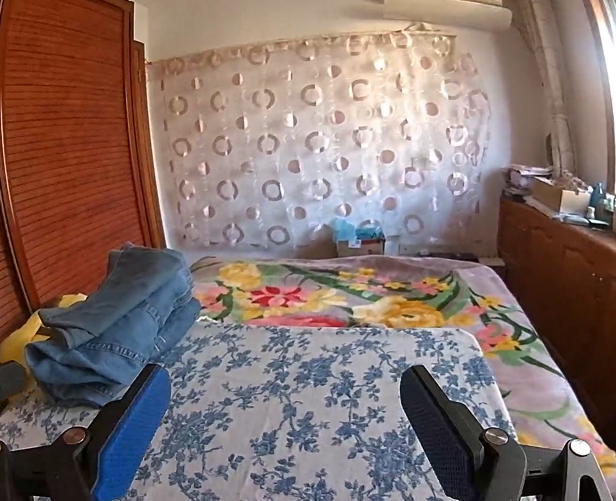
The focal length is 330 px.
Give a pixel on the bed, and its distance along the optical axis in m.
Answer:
[313, 423], 0.329 m

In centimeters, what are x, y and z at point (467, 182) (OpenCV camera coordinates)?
(108.0, -47.9, 204.0)

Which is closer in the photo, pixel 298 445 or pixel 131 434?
pixel 131 434

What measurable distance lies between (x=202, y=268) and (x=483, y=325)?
1.257 metres

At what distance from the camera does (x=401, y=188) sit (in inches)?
84.33

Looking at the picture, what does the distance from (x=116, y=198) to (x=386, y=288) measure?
1.160 meters

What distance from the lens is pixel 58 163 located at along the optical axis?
0.857 metres

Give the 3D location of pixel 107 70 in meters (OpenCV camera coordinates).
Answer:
(-0.811, -0.784, 1.050)

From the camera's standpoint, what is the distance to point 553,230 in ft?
4.621

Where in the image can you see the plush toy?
[22,338]

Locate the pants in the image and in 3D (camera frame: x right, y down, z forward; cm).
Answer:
[122, 322], at (-24.4, 9.1, 38.2)

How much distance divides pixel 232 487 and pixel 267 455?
0.051 metres

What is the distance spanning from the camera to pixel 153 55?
2.067 metres

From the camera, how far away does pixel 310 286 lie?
1340 mm

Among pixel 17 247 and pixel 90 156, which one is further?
pixel 90 156

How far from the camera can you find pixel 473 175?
201.9 centimetres

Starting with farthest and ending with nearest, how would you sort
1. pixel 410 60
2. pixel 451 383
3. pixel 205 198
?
pixel 205 198 → pixel 410 60 → pixel 451 383

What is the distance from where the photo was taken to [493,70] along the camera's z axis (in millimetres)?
1792

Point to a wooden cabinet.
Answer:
(605, 289)

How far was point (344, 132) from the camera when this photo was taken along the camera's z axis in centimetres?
208.9

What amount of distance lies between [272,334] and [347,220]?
181.5cm
